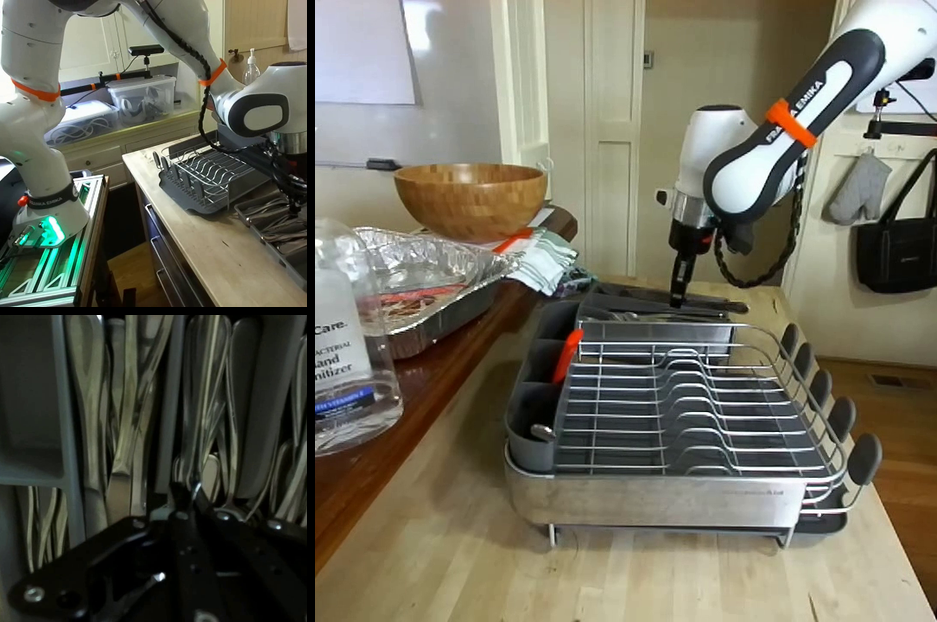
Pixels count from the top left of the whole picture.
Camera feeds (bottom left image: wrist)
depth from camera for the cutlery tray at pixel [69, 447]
Close to 19.9 centimetres.

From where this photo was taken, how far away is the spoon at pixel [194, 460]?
I'd estimate 22.5 centimetres.

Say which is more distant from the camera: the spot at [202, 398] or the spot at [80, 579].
The spot at [202, 398] is deeper.

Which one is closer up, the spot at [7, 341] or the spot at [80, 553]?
Should be the spot at [80, 553].

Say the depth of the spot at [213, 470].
That's 23.2 centimetres.

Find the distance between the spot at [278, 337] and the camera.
Looks like 18.1 centimetres.

